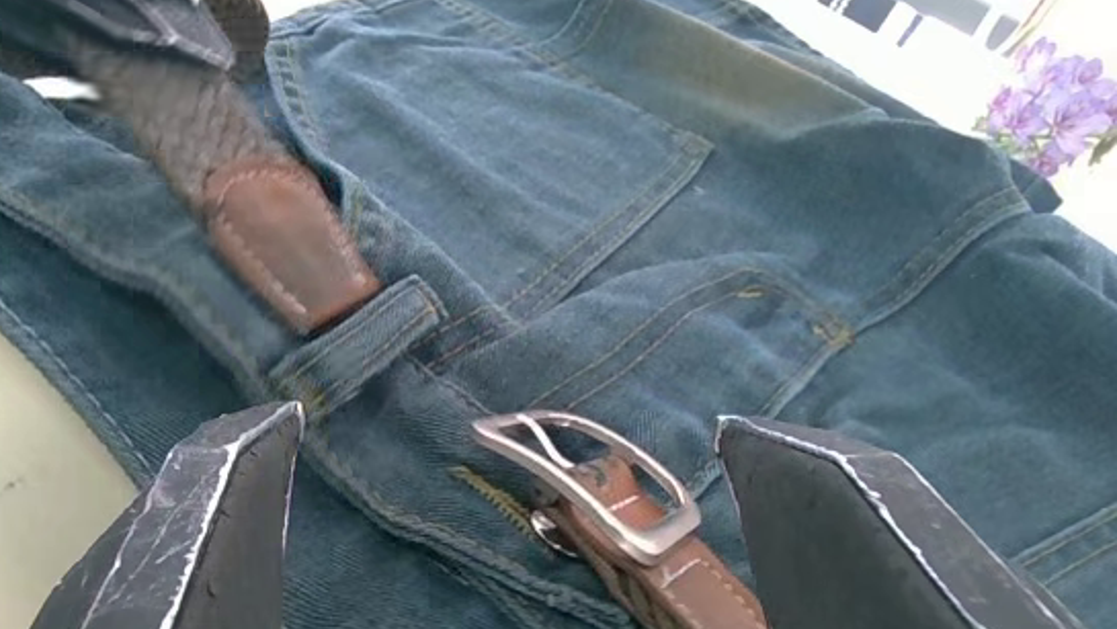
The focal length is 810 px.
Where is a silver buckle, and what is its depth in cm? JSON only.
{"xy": [646, 546], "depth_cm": 15.4}
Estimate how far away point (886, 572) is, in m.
0.070
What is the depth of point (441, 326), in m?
0.195
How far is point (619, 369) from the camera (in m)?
0.208
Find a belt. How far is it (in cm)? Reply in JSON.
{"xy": [599, 515], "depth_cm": 15.6}
